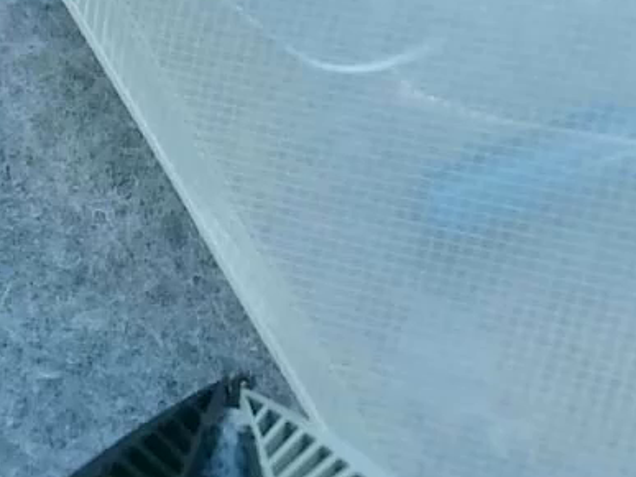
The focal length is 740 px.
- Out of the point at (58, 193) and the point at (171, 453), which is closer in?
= point at (171, 453)
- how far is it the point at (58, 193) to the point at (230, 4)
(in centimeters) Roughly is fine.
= 5
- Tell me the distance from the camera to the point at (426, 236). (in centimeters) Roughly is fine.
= 15
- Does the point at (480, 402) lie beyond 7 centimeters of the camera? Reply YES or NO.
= YES.
